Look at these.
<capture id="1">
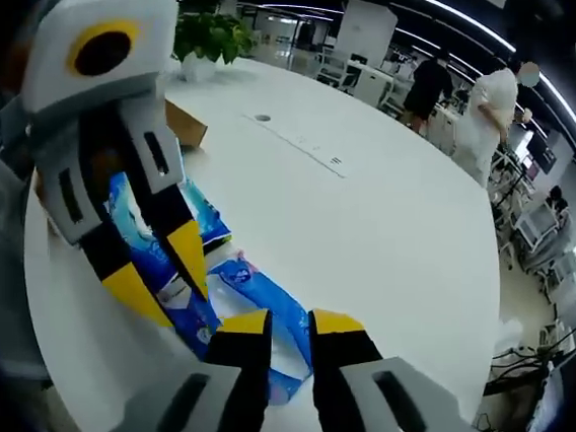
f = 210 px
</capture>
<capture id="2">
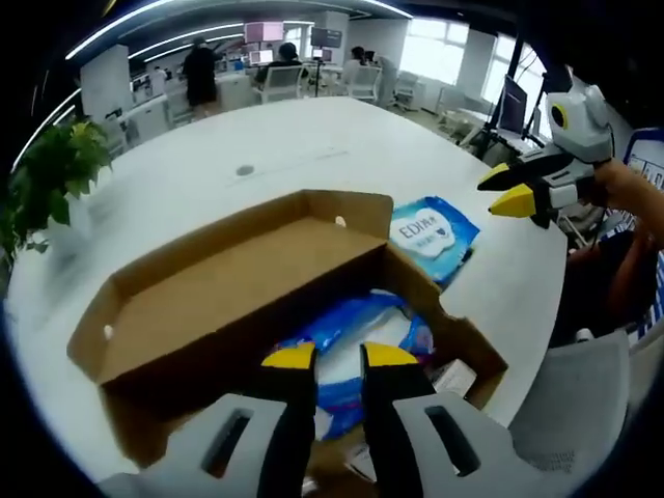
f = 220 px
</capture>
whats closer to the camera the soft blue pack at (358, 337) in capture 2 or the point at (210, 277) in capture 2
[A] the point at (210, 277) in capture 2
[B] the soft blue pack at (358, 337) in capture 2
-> B
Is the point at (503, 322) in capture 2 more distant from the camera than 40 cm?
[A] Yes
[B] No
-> B
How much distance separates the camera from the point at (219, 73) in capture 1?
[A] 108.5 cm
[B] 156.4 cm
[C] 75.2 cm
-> C
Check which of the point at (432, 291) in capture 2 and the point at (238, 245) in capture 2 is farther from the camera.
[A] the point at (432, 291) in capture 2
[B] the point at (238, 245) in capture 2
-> B
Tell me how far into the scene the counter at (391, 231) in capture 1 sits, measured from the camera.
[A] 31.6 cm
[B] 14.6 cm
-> A
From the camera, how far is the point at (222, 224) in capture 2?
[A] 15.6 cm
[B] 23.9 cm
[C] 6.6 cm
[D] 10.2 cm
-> B
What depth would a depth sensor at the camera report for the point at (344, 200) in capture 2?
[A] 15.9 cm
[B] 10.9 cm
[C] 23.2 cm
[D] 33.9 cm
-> C
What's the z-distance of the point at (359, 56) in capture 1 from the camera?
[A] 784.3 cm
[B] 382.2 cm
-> B
